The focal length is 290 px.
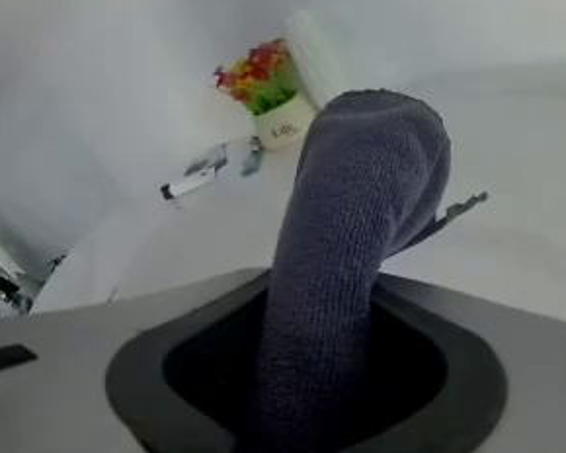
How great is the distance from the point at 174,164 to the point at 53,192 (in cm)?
93.1

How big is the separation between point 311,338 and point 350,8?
0.54m

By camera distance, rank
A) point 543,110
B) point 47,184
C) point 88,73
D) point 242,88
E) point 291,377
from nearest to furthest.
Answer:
point 291,377
point 543,110
point 242,88
point 88,73
point 47,184

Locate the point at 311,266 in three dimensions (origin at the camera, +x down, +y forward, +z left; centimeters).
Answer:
(1.2, 8.9, -0.8)

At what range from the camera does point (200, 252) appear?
443 millimetres

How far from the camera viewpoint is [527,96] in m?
0.30

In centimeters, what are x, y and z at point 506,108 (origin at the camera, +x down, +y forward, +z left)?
(-13.8, 30.6, -29.8)

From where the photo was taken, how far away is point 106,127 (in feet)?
2.75

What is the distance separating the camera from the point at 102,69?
0.68 metres

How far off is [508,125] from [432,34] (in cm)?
25.0

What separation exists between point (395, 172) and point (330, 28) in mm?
494

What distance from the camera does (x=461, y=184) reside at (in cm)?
28.0

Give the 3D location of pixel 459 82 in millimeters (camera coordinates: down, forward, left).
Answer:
(-224, 400, -299)

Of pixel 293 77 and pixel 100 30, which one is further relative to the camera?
pixel 100 30

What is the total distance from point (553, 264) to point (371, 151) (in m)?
0.20

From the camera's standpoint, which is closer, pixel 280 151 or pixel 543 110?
pixel 543 110

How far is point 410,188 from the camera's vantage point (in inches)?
3.90

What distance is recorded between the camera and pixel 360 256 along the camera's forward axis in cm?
8.8

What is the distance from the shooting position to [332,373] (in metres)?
0.09

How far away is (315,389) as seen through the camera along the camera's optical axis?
86 millimetres

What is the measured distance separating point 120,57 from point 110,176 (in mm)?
500

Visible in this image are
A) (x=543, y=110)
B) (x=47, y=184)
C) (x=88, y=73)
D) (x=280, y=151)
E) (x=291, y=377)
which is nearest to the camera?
(x=291, y=377)

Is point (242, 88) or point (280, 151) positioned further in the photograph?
point (280, 151)
